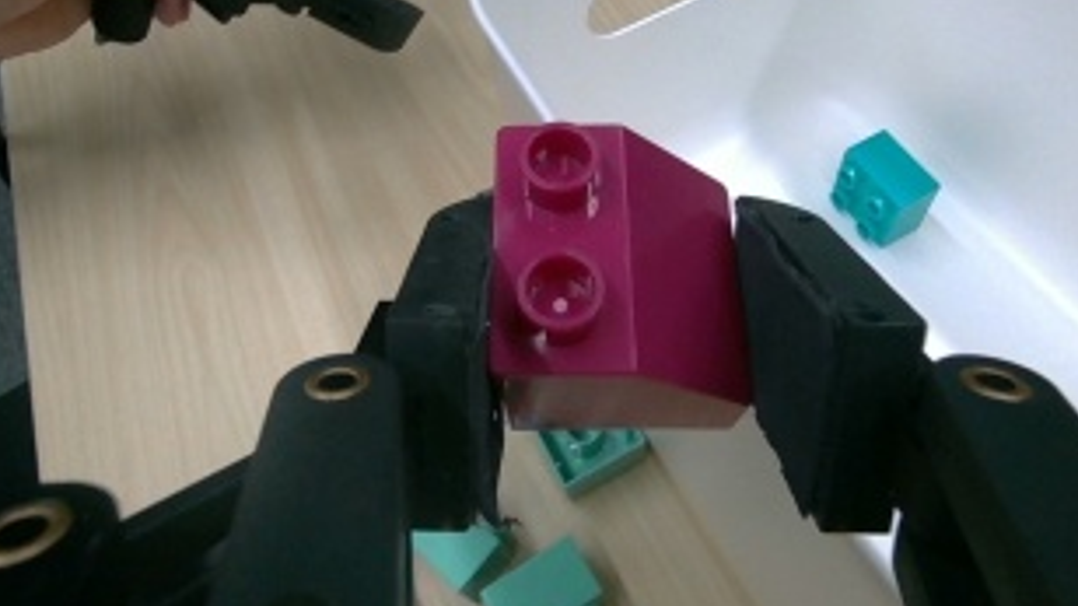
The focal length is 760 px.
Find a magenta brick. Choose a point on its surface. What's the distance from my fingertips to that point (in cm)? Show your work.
Where the fingertips would meet: pixel (611, 250), depth ≈ 11.2 cm
Magenta brick: pixel (617, 313), depth ≈ 8.0 cm
Forward = object depth - fingertip depth = 8.0 - 11.2 = -3.2 cm
Right of the fingertips ≈ -0.2 cm
Down from the fingertips ≈ 0.5 cm
Straight-line distance = sqrt(forward^2 + right^2 + down^2) = sqrt((-3.2)^2 + (-0.2)^2 + 0.5^2) = 3.2 cm
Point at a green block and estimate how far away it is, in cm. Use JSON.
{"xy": [544, 593], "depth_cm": 22.1}
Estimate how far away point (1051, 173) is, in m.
0.270
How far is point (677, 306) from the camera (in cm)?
8.6
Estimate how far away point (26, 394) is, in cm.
39.4
